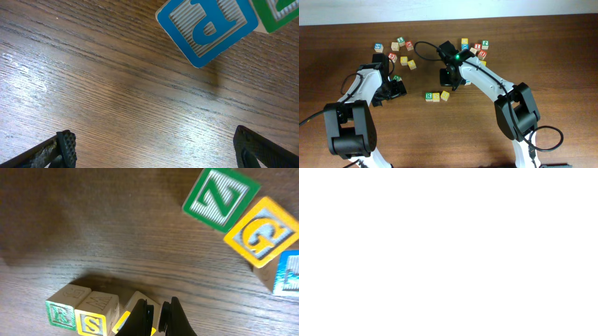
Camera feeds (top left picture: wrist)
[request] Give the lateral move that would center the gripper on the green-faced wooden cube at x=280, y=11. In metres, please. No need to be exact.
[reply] Around 0.05 metres right.
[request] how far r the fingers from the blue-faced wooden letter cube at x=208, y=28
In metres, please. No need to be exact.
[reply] Close to 0.07 metres.
